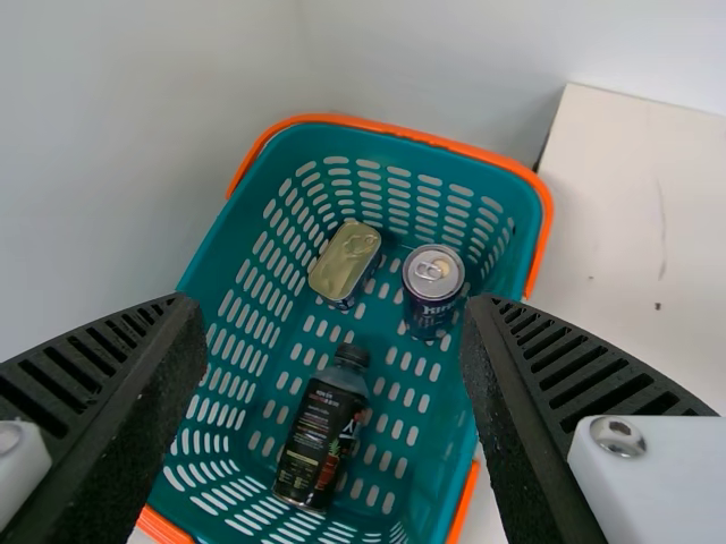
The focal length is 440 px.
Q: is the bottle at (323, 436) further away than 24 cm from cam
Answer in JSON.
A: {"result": true}
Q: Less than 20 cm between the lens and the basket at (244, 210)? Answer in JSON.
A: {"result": false}
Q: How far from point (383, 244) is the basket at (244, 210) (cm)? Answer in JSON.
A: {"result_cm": 22.2}
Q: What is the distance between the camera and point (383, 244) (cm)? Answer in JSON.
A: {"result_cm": 57.5}
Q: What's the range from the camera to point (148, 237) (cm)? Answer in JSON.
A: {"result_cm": 44.9}
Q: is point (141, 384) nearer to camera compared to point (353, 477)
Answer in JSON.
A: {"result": true}
